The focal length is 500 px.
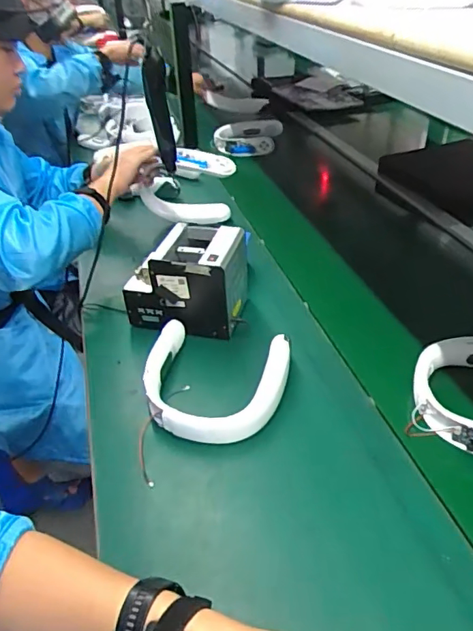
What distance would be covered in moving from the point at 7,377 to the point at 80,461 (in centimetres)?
25.3

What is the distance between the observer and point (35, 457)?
1.125 metres

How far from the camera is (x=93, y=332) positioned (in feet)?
2.894

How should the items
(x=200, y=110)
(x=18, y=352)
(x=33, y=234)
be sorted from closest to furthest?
(x=33, y=234)
(x=18, y=352)
(x=200, y=110)

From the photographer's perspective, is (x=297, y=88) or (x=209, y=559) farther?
(x=297, y=88)

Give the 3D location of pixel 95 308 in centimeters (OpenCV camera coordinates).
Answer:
(-26.2, -1.3, 92.8)

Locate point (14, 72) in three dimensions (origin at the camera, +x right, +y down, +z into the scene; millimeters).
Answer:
(-395, -433, 891)

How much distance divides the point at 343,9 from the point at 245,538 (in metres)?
0.736

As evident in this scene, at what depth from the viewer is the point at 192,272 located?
0.770 meters

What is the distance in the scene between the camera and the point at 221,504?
59.7 cm

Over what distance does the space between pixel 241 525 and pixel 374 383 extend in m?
0.414

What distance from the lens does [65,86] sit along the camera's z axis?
1350 mm

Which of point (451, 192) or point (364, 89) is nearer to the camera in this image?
point (451, 192)

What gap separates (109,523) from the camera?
23.14 inches

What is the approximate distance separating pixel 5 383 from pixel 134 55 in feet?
3.326

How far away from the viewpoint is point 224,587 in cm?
53.6

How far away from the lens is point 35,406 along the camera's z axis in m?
1.044

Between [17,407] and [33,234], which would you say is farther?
[17,407]

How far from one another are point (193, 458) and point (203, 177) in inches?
36.35

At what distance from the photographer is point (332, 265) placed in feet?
3.602

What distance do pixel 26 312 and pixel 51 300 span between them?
5.66 inches

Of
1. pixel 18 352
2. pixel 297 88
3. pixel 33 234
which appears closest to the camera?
pixel 33 234

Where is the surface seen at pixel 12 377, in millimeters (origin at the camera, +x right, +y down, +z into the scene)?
(-453, 126, 1011)
